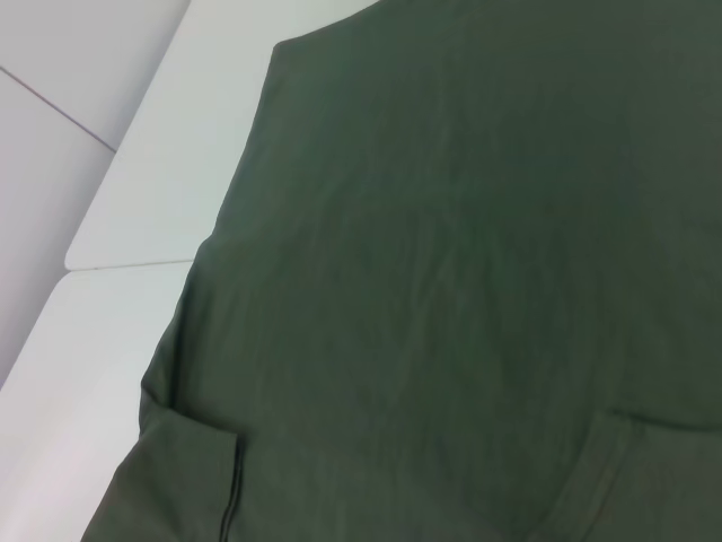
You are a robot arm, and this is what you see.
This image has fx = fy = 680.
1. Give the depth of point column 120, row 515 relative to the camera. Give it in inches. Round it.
20in
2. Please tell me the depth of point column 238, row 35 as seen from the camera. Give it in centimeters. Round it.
82cm
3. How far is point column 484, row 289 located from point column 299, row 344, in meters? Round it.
0.15m
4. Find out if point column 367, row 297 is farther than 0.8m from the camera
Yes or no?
No
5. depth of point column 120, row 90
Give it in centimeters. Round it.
88cm
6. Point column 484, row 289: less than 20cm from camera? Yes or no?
No
